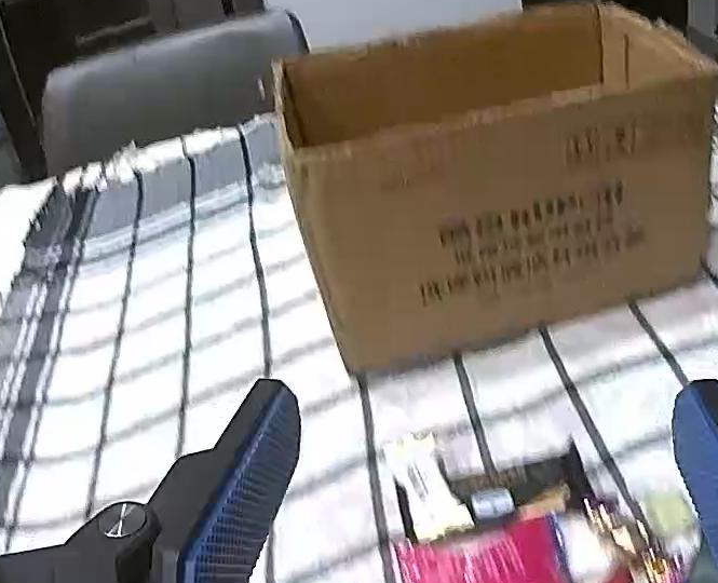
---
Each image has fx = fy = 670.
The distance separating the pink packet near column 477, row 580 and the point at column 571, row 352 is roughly 163 mm.
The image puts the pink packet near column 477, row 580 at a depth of 253 mm.
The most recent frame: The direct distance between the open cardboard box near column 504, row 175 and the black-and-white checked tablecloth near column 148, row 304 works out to 309 mm.
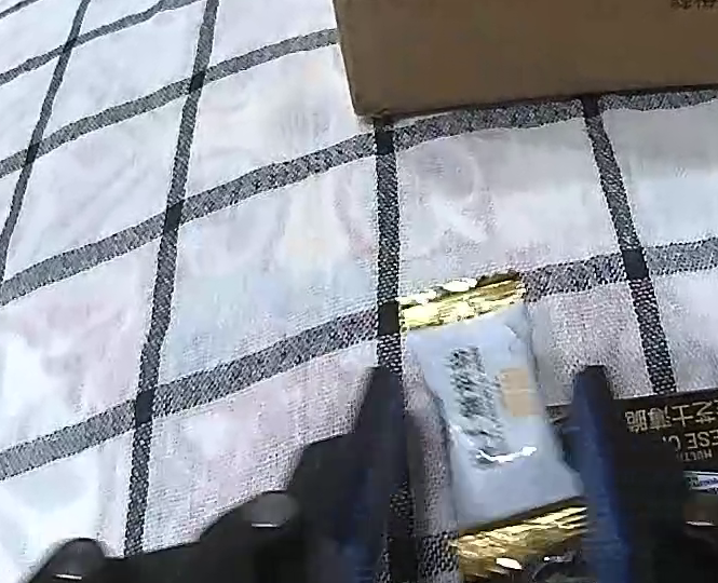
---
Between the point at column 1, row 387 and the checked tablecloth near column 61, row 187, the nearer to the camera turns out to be the point at column 1, row 387.
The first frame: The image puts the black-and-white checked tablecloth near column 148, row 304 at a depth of 503 mm.
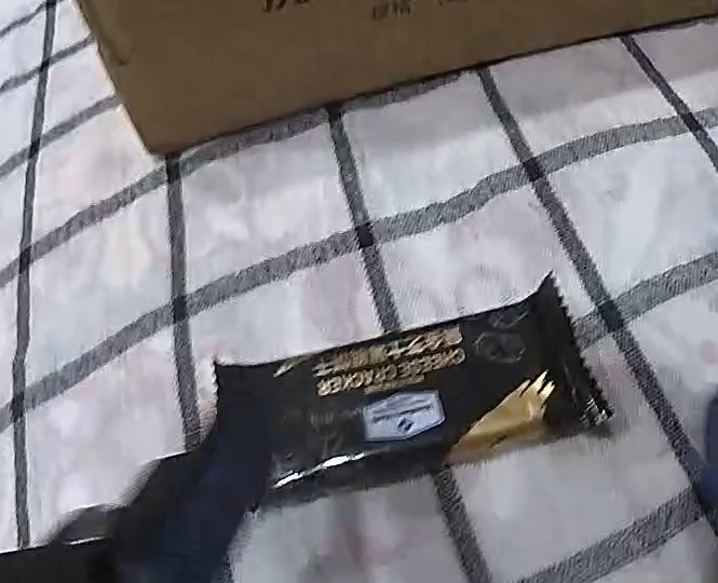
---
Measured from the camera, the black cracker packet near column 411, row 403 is 157 mm away.
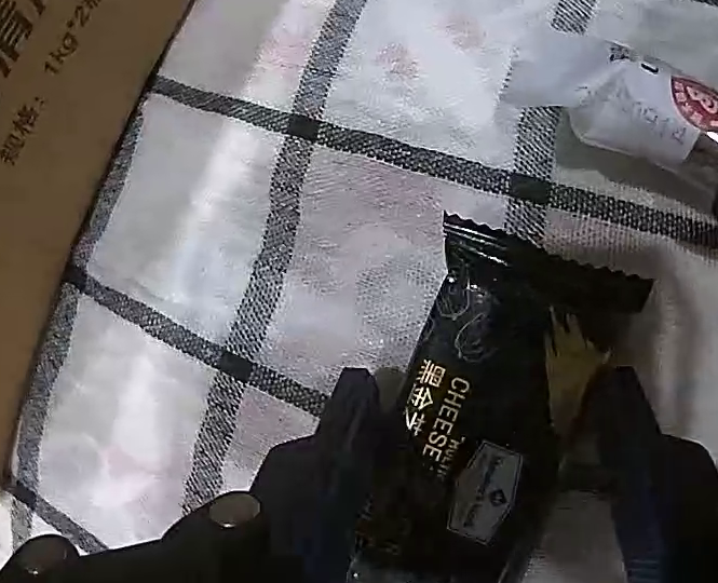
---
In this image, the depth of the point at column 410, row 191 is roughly 140 mm.
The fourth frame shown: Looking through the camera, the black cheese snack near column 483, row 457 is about 116 mm away.
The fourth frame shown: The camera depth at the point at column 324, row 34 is 155 mm.
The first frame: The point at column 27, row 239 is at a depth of 645 mm.
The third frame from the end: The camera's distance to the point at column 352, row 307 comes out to 151 mm.
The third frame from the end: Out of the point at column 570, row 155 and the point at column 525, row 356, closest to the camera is the point at column 525, row 356.
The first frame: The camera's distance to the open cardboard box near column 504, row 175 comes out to 315 mm.
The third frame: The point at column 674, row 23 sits 224 mm from the camera.
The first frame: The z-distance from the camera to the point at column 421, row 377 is 384 mm.
